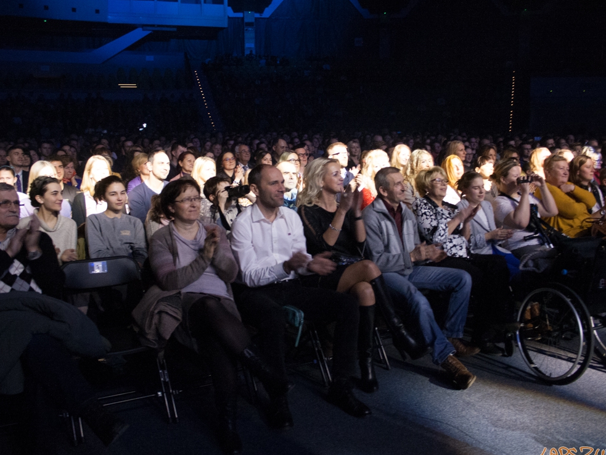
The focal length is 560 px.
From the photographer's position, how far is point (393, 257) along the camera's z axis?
348cm

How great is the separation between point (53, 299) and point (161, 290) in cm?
55

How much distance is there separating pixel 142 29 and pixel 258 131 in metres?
9.03

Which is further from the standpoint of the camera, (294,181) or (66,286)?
(294,181)

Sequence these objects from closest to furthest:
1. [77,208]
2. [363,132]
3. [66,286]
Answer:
[66,286]
[77,208]
[363,132]

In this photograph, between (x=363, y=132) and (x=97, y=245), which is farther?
(x=363, y=132)

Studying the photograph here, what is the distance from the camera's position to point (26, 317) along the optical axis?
98.4 inches

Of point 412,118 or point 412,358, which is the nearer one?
point 412,358

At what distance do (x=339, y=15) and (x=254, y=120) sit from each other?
9.66 metres

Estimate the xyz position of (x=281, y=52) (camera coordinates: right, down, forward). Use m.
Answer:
(-0.95, -7.72, 24.48)

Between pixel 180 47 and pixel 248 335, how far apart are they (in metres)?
23.0

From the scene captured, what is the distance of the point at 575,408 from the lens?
2934 millimetres

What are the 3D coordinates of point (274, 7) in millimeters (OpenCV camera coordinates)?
(-1244, -9638, 24308)

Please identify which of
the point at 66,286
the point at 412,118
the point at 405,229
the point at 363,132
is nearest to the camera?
the point at 66,286

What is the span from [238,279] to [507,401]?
1.61 meters

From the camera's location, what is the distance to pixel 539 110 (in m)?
17.6

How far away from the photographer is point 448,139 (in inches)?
484

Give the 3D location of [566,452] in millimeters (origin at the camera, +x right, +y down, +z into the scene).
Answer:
(1177, 1006, 2517)

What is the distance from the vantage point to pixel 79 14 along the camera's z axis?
813 inches

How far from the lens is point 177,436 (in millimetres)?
2699

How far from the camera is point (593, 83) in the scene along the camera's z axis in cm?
1743

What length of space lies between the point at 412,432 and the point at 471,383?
0.67 m

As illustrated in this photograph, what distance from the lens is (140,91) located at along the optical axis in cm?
1900
